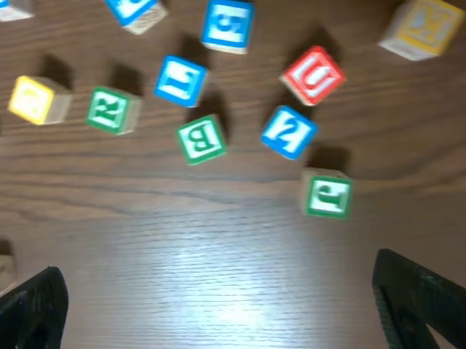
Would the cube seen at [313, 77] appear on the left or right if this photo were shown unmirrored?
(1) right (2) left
1
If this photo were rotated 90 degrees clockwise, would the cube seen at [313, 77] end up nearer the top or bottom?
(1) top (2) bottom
2
